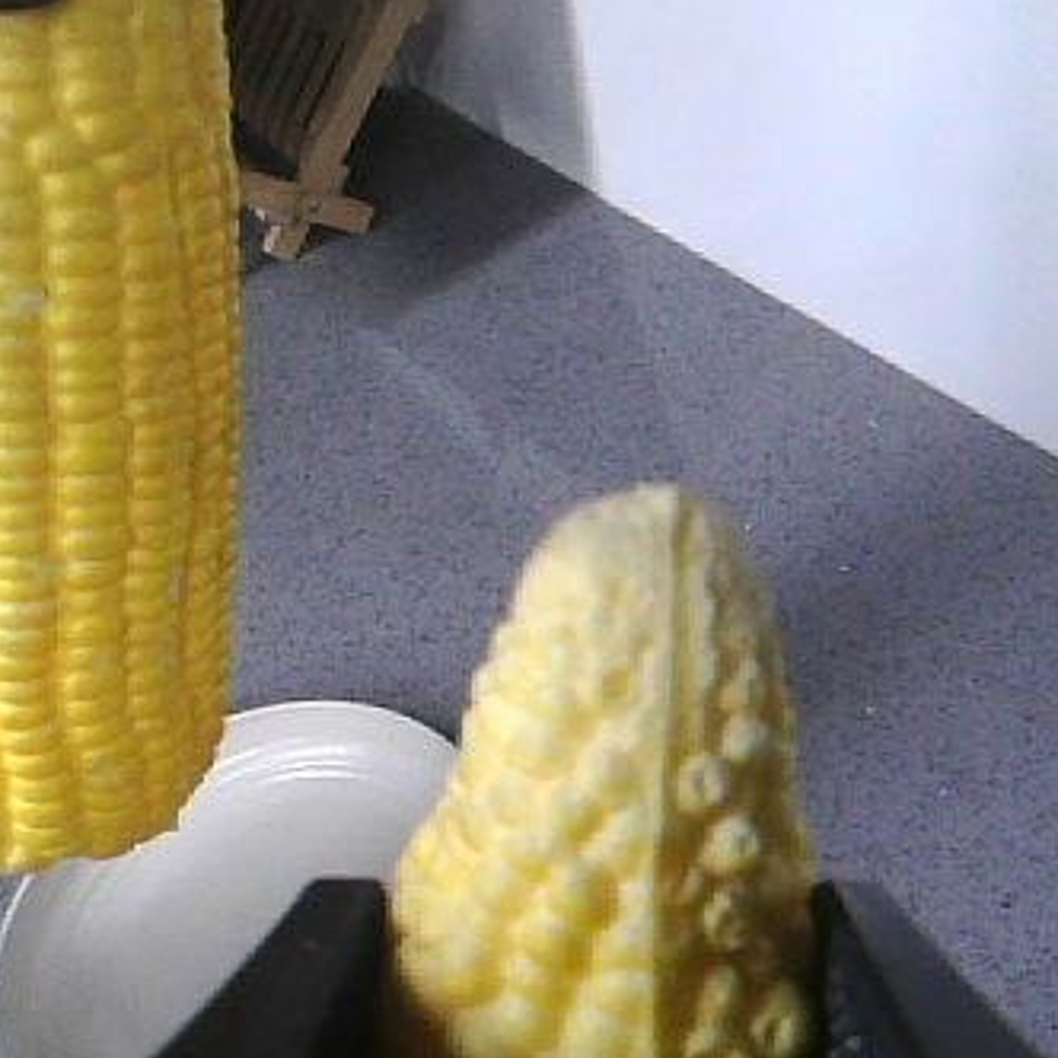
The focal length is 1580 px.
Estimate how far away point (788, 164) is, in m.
0.748
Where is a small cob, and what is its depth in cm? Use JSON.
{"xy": [597, 1021], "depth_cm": 10.1}
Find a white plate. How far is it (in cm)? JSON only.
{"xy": [116, 948], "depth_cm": 60.4}
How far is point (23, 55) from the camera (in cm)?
17.1
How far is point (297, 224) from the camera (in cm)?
92.6
